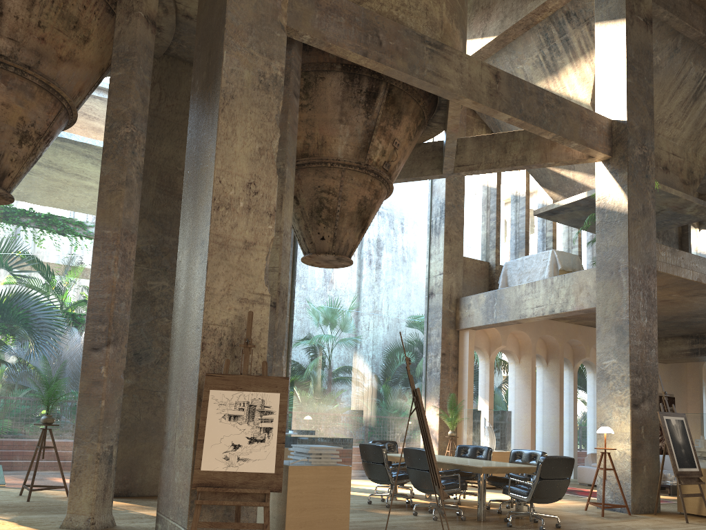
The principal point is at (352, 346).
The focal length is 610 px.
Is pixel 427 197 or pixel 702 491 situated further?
pixel 427 197

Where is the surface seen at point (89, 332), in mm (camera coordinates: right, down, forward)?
(-2742, -146, 6316)

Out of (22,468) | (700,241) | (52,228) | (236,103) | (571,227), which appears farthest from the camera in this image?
(52,228)

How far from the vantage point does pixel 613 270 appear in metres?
9.74

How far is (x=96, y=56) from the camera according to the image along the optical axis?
7.44 m

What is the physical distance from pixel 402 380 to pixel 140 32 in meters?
51.0

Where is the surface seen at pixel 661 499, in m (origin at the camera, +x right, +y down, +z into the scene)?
(5.80, 2.86, 11.39)

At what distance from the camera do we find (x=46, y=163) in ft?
140

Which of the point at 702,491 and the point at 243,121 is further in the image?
the point at 702,491

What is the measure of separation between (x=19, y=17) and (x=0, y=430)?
3411 cm

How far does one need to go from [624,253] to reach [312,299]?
45.3m

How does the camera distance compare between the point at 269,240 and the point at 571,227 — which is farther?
the point at 571,227

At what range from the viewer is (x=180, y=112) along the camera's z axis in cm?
900

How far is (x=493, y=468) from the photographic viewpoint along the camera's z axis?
7.72 m

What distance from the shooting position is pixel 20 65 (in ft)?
21.8

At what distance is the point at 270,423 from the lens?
16.2 ft

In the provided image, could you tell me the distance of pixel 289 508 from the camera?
6.02 m

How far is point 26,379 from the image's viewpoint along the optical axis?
3707 cm

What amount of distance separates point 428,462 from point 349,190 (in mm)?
4517

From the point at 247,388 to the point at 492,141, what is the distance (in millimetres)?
7694

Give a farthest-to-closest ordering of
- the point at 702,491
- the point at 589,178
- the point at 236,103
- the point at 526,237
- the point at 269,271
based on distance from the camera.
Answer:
1. the point at 526,237
2. the point at 589,178
3. the point at 702,491
4. the point at 269,271
5. the point at 236,103

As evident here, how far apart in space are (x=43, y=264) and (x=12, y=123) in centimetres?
3909

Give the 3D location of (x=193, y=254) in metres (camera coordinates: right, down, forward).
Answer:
(-1.53, -0.88, 5.82)
